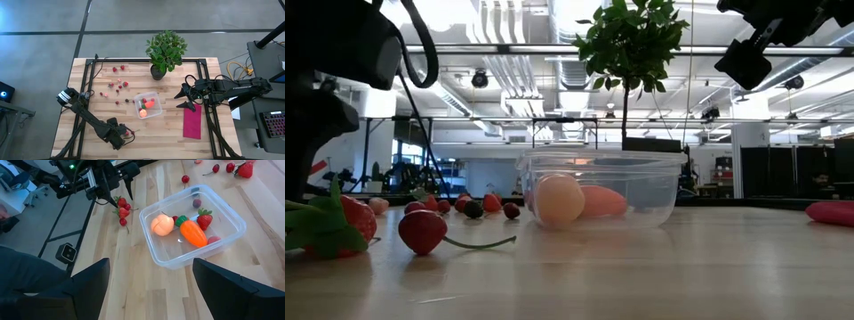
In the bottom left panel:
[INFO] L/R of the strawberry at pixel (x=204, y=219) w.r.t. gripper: Right
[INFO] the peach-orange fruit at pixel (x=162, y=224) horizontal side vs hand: Right
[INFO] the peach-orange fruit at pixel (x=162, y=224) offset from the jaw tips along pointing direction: 23.1 cm
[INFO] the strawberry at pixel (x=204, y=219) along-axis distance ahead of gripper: 21.7 cm
